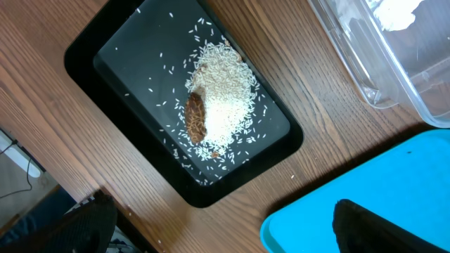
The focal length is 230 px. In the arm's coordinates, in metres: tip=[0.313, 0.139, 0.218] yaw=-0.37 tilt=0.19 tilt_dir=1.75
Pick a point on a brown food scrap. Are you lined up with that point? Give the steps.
Brown food scrap: pixel (194, 108)
Going straight down, the gripper lands at: (241, 105)
Offset right in the image ≈ -0.059 m
Offset up in the image ≈ -0.003 m
Image right, in the arm's axes = (cos(yaw), sin(yaw)) = (cos(-0.37), sin(-0.37)) = (0.932, -0.362)
Image up, in the arm's axes = (-sin(yaw), cos(yaw)) = (0.362, 0.932)
Move = offset right × image right + offset up × image up = -0.059 × (0.932, -0.362) + (-0.003) × (0.362, 0.932) = (-0.056, 0.019) m
Target = tip + move = (0.313, 0.139) + (-0.056, 0.019) = (0.257, 0.158) m
Distance to move = √((-0.056)² + 0.019²) = 0.059 m
Lined up (within 0.02 m)? 0.059 ≥ 0.02, so no
